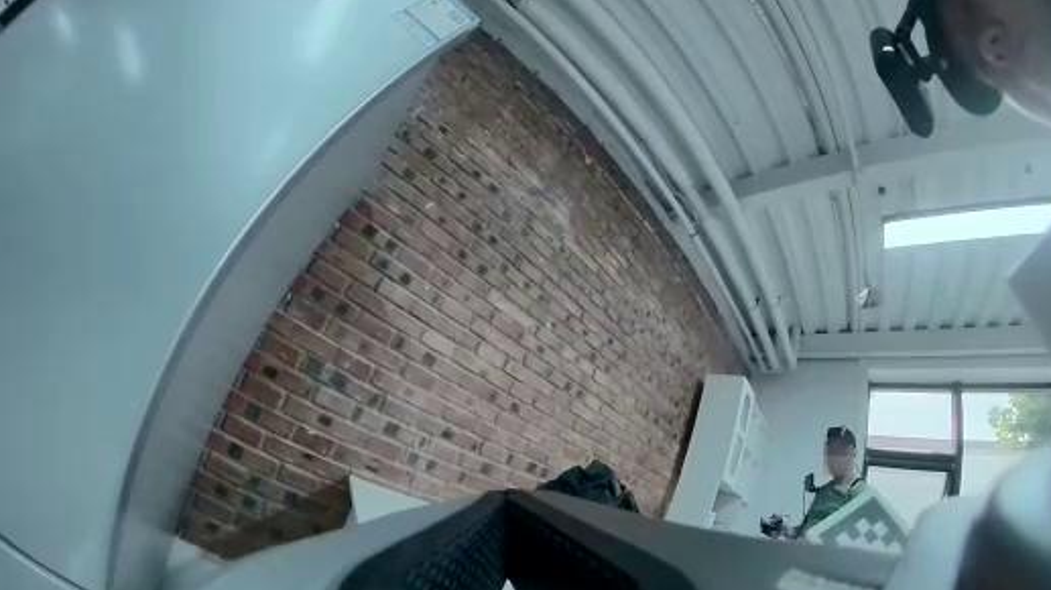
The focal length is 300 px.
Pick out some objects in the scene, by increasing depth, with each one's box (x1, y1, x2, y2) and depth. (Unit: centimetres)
1. black bag: [537, 460, 638, 513]; 23.4 cm
2. white shelf cabinet: [667, 376, 766, 527]; 150.7 cm

